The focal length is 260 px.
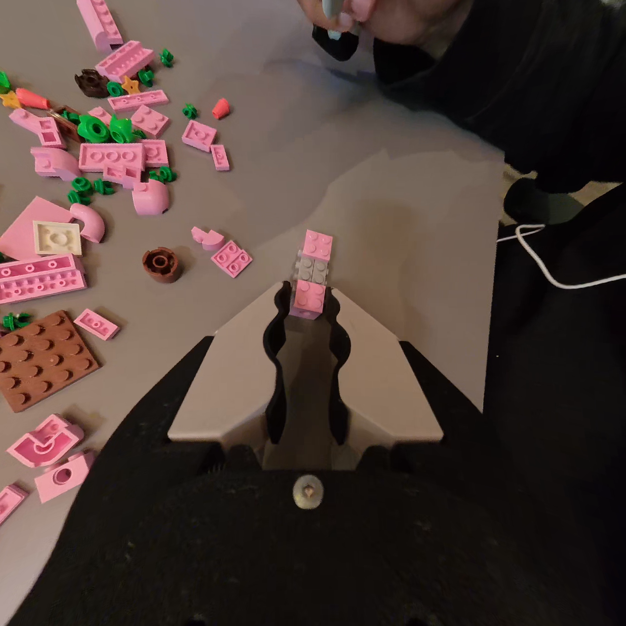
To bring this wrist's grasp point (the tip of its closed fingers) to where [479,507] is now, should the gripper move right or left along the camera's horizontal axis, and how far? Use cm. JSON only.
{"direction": "right", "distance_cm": 3.3}

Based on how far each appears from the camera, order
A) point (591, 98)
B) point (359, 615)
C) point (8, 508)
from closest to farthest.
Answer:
1. point (359, 615)
2. point (8, 508)
3. point (591, 98)

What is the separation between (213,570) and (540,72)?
1.096 feet

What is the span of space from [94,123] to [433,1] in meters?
0.207

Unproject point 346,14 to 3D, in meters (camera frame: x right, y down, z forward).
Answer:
(0.019, -0.169, 0.149)

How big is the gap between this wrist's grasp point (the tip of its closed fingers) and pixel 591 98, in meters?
0.284

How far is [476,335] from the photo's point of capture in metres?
0.187

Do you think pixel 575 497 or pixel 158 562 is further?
pixel 575 497

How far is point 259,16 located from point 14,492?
1.084ft

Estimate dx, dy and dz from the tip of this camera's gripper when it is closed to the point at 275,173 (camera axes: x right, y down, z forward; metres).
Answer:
(-0.025, -0.079, 0.023)

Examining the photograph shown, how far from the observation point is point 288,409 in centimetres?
14.0

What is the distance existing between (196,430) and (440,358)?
0.158 metres

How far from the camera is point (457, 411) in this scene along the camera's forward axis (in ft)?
0.229

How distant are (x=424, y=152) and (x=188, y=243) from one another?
204 mm

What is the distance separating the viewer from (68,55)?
156 mm

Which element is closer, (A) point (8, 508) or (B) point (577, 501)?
(A) point (8, 508)

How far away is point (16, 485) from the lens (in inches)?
4.09

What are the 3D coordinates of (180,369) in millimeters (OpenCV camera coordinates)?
(-41, 18, 82)

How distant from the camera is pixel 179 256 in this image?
0.145 m

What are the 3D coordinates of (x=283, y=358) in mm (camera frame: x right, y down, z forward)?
(-16, 25, 146)

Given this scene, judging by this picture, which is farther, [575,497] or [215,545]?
[575,497]

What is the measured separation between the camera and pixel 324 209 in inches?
7.06

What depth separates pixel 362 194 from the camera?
0.628ft

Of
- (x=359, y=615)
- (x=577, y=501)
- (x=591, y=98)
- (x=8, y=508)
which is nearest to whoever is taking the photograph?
(x=359, y=615)

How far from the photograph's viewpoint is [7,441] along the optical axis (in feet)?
0.349

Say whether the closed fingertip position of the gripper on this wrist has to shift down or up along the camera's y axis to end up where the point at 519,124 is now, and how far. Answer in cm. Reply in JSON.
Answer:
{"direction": "up", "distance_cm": 15.1}

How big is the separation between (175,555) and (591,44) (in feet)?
1.203
